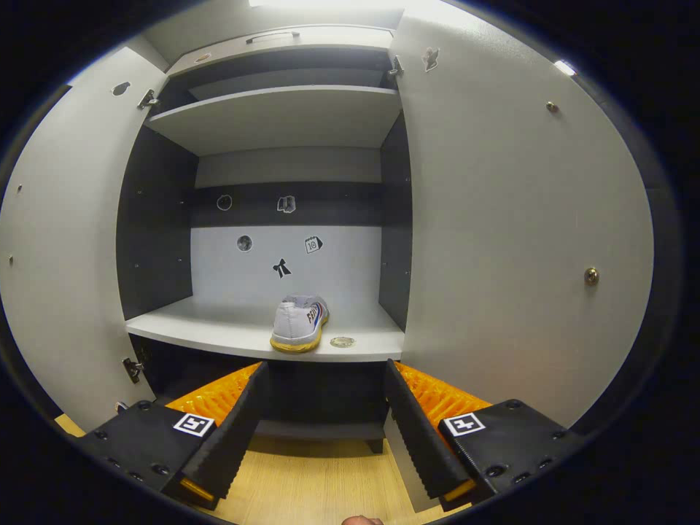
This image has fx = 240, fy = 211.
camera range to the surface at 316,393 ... 40.1 cm
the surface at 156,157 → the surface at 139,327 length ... 37.6 cm
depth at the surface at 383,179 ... 49.8 cm
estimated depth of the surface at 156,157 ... 30.0 cm
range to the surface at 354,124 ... 39.4 cm
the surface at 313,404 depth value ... 36.6 cm
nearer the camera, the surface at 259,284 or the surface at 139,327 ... the surface at 139,327
